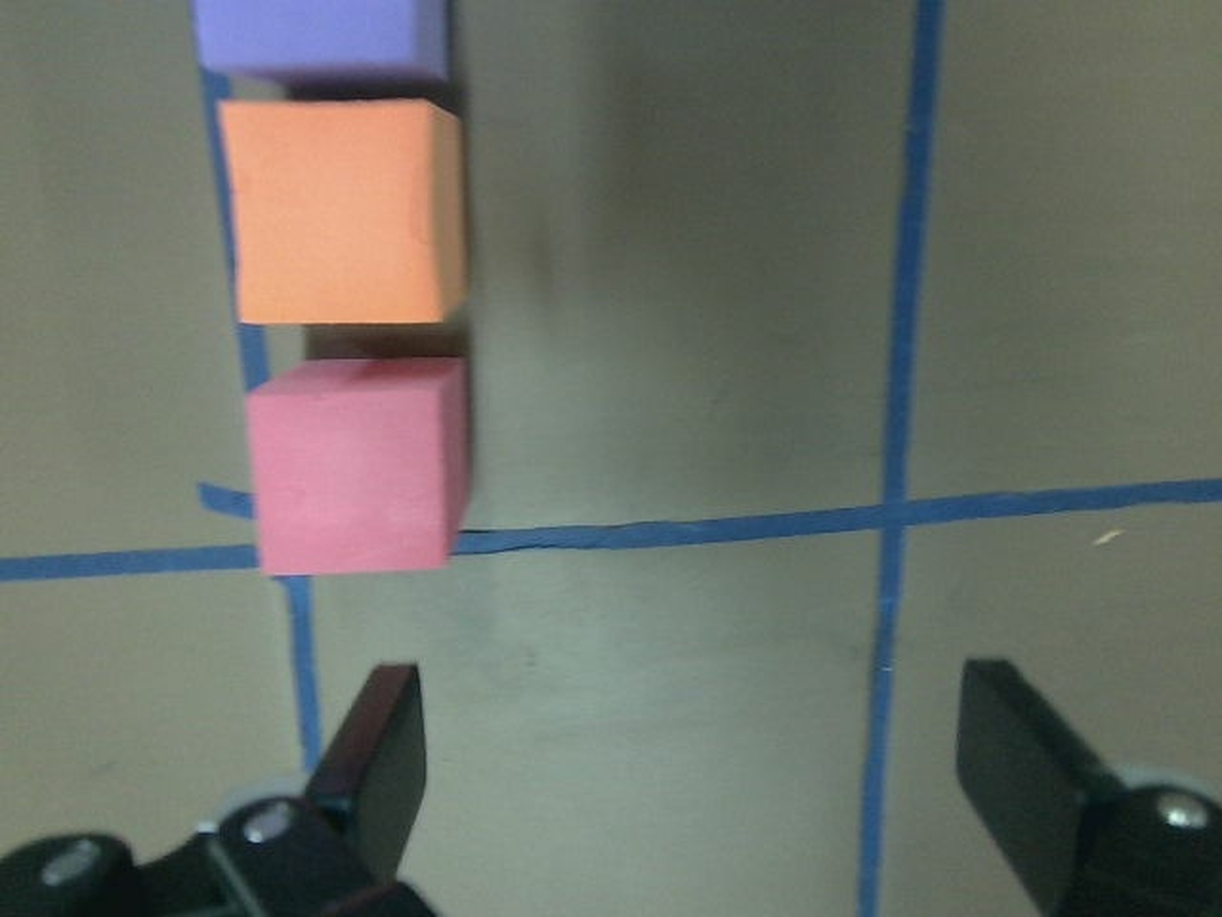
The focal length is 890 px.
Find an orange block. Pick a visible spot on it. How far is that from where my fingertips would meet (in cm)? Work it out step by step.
Where the fingertips would meet: pixel (690, 672), depth ≈ 15.9 cm
Orange block: pixel (350, 230), depth ≈ 25.6 cm
Forward = object depth - fingertip depth = 25.6 - 15.9 = 9.7 cm
Right of the fingertips ≈ -9.1 cm
Down from the fingertips ≈ -10.3 cm
Total distance = √(forward² + right² + down²) = √(9.7² + (-9.1)² + (-10.3)²) = 16.8 cm
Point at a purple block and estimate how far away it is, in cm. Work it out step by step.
Pixel: (294, 42)
Edges: (199, 42), (447, 42)
Apparent size = 447 - 199 = 248 px
Actual size ≈ 7.2 cm
Depth = focal length × actual size / apparent size = 890 × 7.2 / 248 = 25.8 cm
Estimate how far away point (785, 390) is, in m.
0.335
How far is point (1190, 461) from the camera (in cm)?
35.5
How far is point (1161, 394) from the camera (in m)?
0.345
